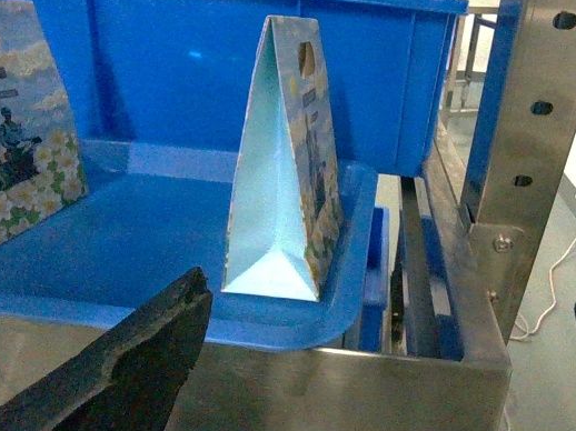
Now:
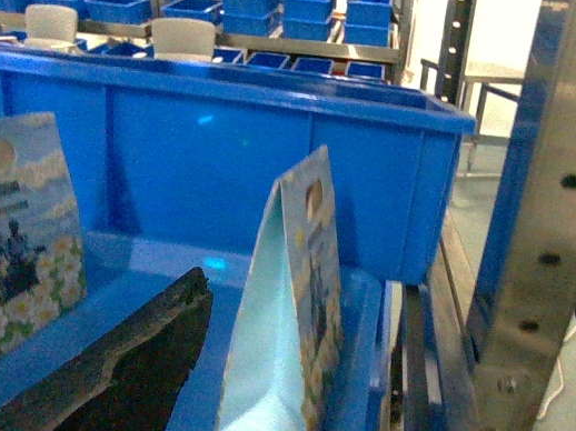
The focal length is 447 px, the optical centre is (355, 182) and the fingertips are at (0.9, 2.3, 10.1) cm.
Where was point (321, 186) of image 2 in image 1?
[313, 53]
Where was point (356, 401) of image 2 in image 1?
[356, 260]
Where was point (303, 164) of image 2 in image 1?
[293, 18]
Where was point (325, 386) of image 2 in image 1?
[326, 249]
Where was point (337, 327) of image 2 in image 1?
[335, 204]
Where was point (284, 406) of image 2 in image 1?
[288, 256]
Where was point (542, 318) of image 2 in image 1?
[534, 171]
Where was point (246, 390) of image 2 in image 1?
[250, 243]
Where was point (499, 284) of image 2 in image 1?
[491, 151]
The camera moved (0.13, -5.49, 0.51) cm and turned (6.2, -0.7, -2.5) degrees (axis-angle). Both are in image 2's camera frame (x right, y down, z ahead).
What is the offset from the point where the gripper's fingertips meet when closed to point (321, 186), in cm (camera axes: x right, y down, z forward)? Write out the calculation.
Match in image 1: (313, 53)
Lens distortion: small
With the camera's turn undone = (313, 53) rotated by (-6.2, 0.7, 2.5) degrees = (324, 103)
Disparity in y = 103 - 186 = -83 px
Pixels from centre = 103 - 182 = -79 px
Depth = (focal length × move down - pixels from centre × move ahead) / disparity = (447 × (-5.49) - (-79) × 0.51) / (-83) = (-2454.03 - (-40.29)) / (-83) = -2413.74 / (-83) = 29.1 cm
Right of the camera = (x - centre x) × depth / focal length = (321 - 355) × 29.1 / 447 = -2.2 cm
Down from the camera = (y - centre y) × depth / focal length = (186 - 182) × 29.1 / 447 = 0.3 cm
Offset = (right, down, depth) - fingertips = (-2.2, 0.3, 29.1) - (0.9, 2.3, 10.1) = (-3.1, -2.0, 19.0) cm
Between the fingers? no
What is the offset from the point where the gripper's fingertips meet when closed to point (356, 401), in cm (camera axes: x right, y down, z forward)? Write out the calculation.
Match in image 1: (356, 260)
Lens distortion: small
With the camera's turn undone = (356, 260) rotated by (-6.2, 0.7, 2.5) degrees = (357, 311)
Disparity in y = 311 - 401 = -90 px
Pixels from centre = 311 - 182 = 129 px
Depth = (focal length × move down - pixels from centre × move ahead) / disparity = (447 × (-5.49) - 129 × 0.51) / (-90) = (-2454.03 - 65.79) / (-90) = -2519.82 / (-90) = 28.0 cm
Right of the camera ≈ 0.1 cm
Down from the camera ≈ 13.9 cm
Offset = (right, down, depth) - fingertips = (0.1, 13.9, 28.0) - (0.9, 2.3, 10.1) = (-0.8, 11.6, 17.9) cm
Between the fingers? no
